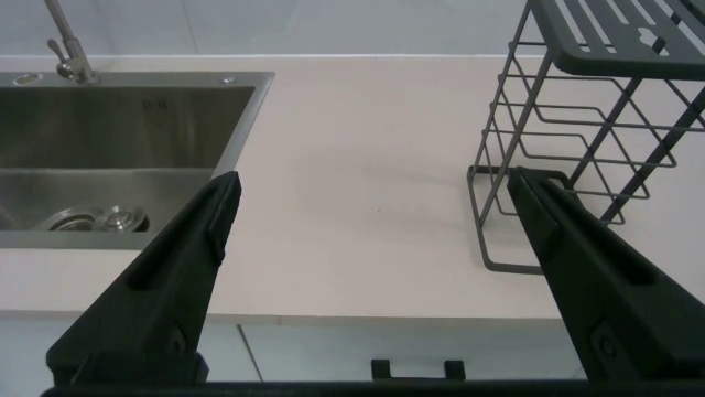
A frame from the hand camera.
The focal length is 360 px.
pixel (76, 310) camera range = 31.4 centimetres
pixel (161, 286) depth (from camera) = 8.1 centimetres
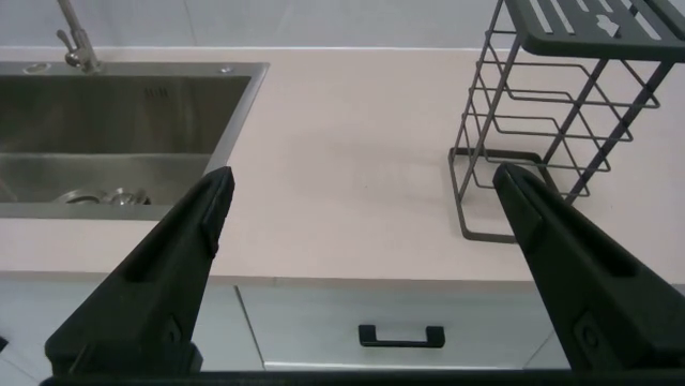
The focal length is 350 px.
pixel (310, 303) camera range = 37.3 centimetres
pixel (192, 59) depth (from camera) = 69.8 centimetres
